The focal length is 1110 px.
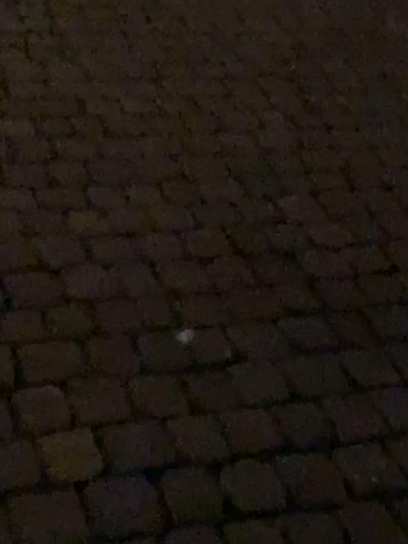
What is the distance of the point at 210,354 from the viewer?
2.09 m

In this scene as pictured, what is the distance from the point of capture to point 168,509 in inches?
68.9

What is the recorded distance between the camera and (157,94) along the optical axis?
9.72ft

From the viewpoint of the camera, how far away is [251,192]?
2.59 meters

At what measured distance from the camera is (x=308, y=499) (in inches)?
71.4

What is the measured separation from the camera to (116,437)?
1.86 m

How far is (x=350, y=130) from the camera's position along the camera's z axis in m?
2.94

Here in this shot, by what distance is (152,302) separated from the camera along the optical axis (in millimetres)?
2182

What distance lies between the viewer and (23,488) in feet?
5.68
